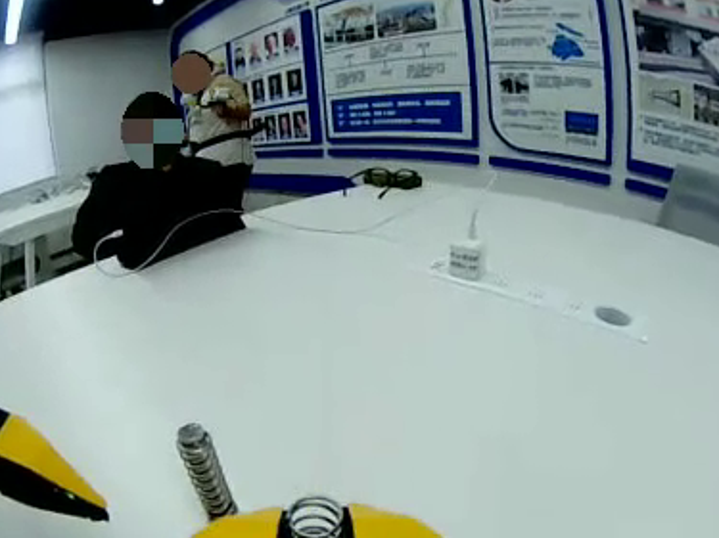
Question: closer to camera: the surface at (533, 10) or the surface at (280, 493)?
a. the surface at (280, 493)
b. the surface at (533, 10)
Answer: a.

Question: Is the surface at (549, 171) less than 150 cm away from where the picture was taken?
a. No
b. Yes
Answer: a.

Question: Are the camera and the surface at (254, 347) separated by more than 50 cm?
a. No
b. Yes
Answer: a.

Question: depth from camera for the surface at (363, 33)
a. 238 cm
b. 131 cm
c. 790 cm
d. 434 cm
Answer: a.

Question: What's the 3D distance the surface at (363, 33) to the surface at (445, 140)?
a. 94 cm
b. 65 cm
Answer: a.

